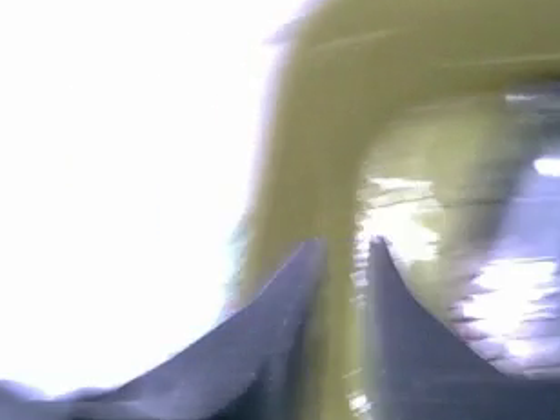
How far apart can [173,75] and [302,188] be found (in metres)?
0.308

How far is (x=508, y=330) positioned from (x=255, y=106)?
0.294m

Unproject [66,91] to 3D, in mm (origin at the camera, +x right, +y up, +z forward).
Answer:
(-207, 117, 726)

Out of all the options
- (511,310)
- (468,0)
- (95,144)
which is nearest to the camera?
(468,0)

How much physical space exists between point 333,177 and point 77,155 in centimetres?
35.6

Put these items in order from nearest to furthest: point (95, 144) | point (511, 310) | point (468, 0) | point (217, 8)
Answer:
1. point (468, 0)
2. point (511, 310)
3. point (217, 8)
4. point (95, 144)

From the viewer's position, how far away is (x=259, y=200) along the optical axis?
381 mm

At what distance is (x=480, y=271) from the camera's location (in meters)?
0.439

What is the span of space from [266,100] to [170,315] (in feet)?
0.833

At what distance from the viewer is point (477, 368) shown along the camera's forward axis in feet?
0.280

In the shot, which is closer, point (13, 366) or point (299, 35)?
point (299, 35)

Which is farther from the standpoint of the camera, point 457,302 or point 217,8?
point 217,8

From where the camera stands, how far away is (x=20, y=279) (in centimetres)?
70.0

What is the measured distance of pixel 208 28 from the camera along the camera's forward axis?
2.096ft

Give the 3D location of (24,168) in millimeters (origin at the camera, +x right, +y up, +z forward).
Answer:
(-252, 43, 749)

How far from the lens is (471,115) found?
0.464 meters

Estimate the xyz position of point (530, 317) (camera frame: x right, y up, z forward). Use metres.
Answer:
(0.147, -0.063, 0.414)

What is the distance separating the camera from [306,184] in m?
0.417

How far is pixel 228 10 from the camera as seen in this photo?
618 mm

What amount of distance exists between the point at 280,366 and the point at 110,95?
0.664 metres

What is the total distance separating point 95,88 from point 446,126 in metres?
0.387

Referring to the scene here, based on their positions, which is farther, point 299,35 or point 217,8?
point 217,8

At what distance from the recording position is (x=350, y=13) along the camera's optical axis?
37.7cm
